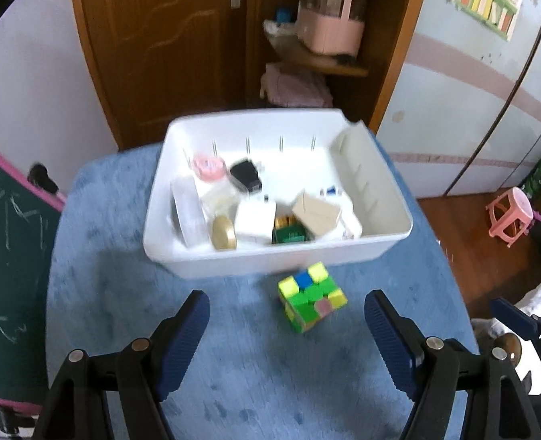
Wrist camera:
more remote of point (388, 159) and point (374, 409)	point (388, 159)
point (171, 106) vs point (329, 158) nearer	point (329, 158)
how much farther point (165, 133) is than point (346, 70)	69.2 centimeters
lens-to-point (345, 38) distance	61.7 centimeters
